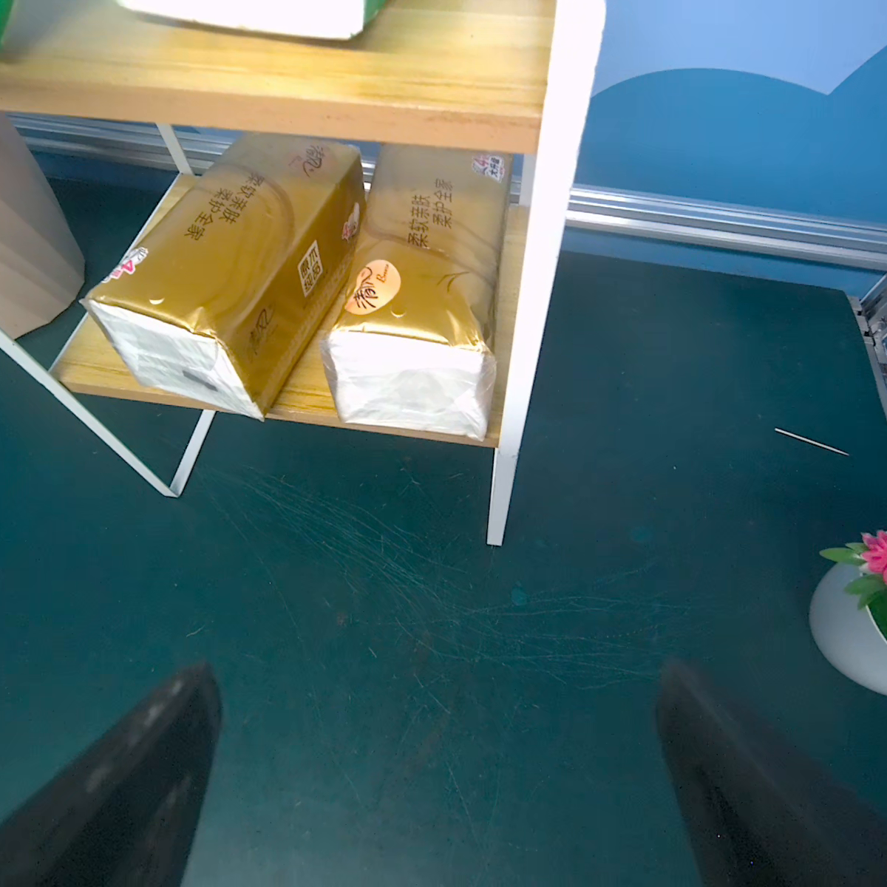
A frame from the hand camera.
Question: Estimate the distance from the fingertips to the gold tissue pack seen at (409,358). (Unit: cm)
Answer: 16.0 cm.

